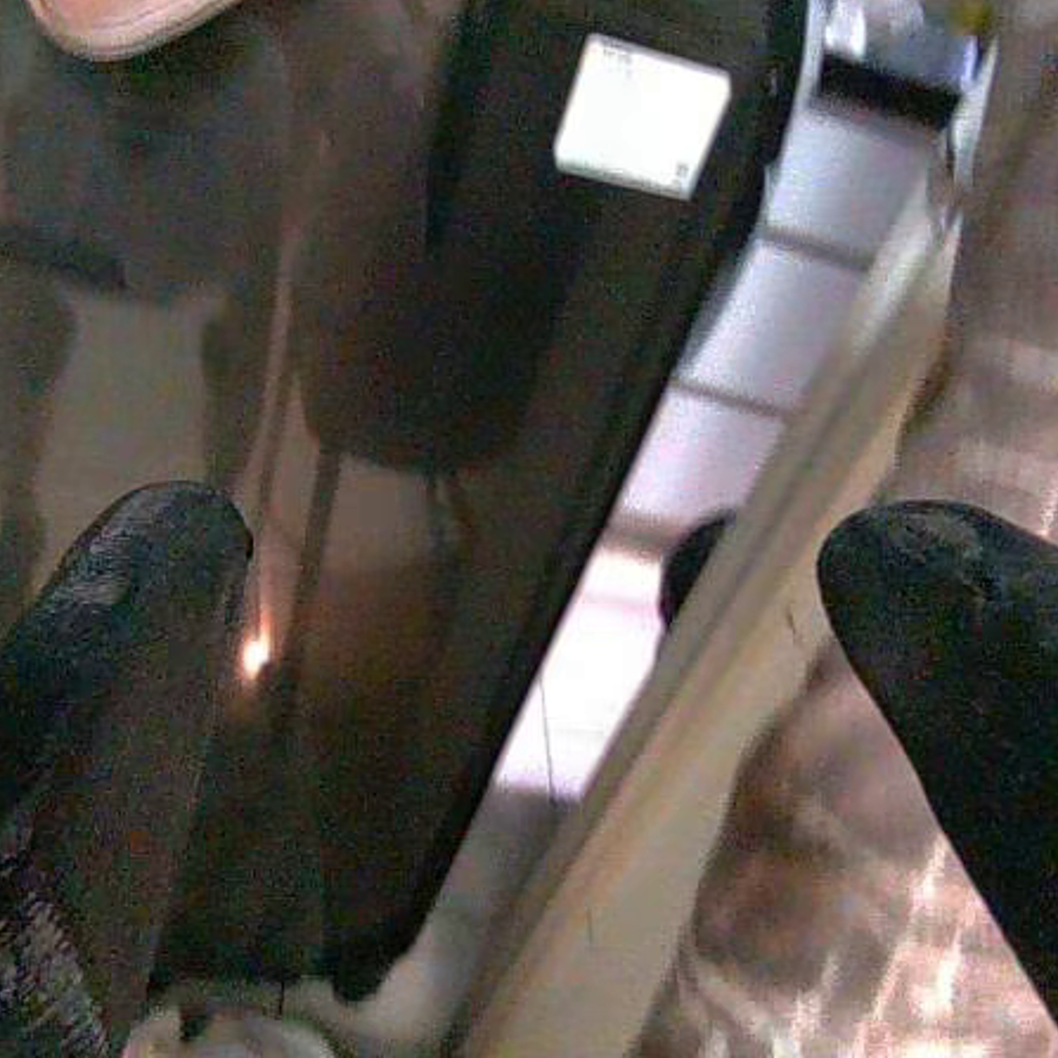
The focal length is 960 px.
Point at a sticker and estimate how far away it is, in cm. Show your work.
Location: (642, 117)
Endpoints: (569, 99), (710, 141)
Apparent size = sqrt((710 - 569)^2 + (141 - 99)^2) = 147 px
Physical size ≈ 5.5 cm
Depth = focal length * physical size / apparent size = 960 * 5.5 / 147 = 35.9 cm
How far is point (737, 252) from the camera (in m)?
0.380
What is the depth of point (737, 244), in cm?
37.7
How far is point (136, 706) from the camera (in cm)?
7.0
